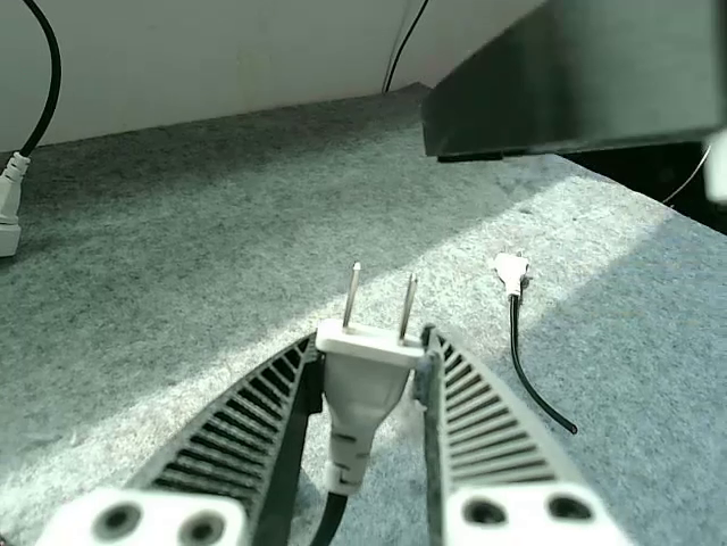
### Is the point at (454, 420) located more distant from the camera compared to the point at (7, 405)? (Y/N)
N

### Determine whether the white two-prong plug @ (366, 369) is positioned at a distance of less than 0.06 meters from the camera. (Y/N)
N

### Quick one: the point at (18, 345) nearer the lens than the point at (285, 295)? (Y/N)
Y

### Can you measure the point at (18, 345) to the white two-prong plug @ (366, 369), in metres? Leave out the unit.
0.218

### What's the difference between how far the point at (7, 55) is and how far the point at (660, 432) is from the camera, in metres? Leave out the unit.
0.069

